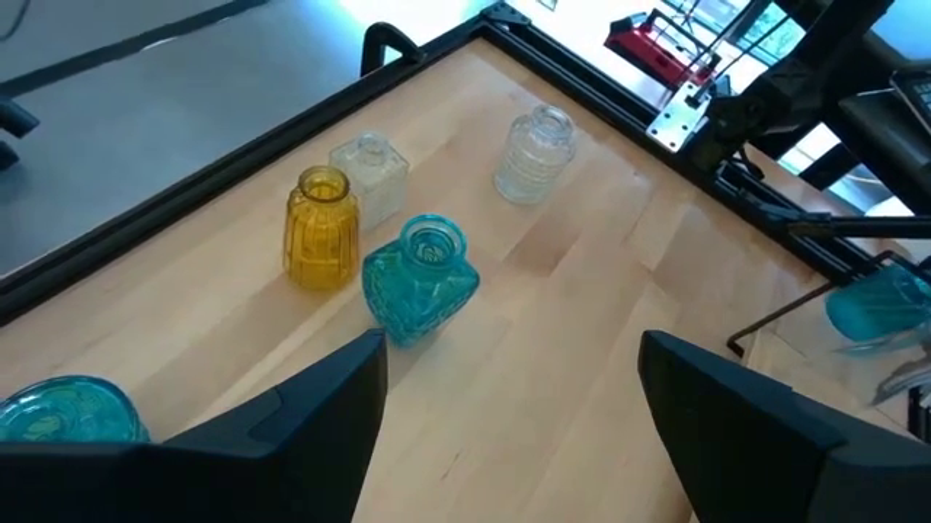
Compute the lateral displacement of the amber vase at (322,230) from the center of the fingertips. Use mm.
Answer:
123 mm left.
Sideways distance, fingertips to the teal vase at (419,281)? Use mm.
Answer:
46 mm left.
What forward advance puts the fingertips level with the amber vase at (322,230)? Use mm.
Answer:
249 mm.
